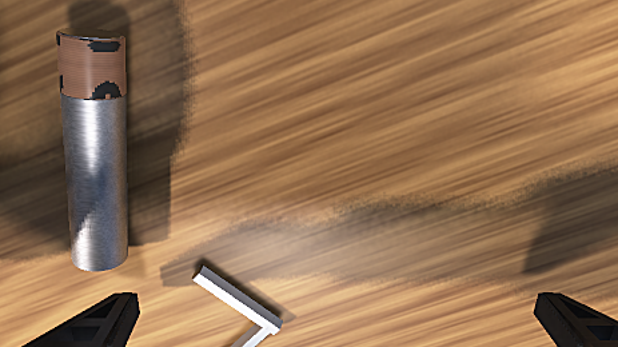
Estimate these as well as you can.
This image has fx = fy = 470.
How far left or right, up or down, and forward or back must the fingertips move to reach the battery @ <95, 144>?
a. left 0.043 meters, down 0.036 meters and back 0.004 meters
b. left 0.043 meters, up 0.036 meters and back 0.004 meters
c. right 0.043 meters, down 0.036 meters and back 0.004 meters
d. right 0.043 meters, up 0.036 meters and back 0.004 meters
b.

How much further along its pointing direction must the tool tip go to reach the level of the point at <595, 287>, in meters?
0.008 meters.

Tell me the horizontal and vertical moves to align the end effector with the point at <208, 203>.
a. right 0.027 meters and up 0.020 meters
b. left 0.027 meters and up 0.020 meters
b.

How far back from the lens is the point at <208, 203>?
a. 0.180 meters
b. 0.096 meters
b.

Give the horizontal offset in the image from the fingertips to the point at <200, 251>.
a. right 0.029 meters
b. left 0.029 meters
b.

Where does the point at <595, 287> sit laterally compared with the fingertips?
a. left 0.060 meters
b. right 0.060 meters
b.

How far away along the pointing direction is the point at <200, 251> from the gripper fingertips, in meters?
0.007 meters.

